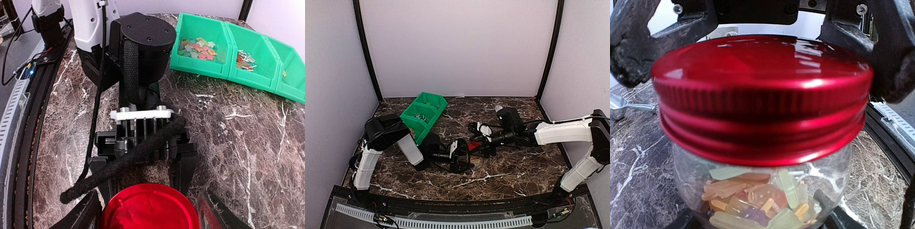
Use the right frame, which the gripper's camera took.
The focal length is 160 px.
Out of the surface at <640, 136> and the surface at <659, 18>, which one is the farther away?
surface at <659, 18>
Find the distance between the surface at <855, 140> and the camera. I need it in mm. Digits only.
206
Guess how far the surface at <663, 22> is from the lens. I need it in mm. Digits only.
475
